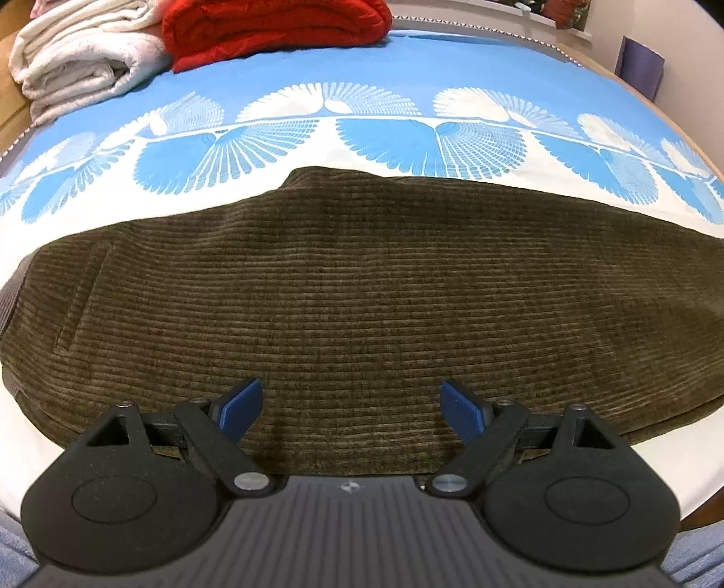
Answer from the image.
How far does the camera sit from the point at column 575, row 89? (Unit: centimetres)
60.8cm.
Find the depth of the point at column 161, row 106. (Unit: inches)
20.2in.
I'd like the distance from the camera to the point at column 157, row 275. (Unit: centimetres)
25.2cm.
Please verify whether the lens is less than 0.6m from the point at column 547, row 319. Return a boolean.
True
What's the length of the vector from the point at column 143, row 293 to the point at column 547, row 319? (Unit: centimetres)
32.1cm.
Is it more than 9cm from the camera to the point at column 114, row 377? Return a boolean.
True
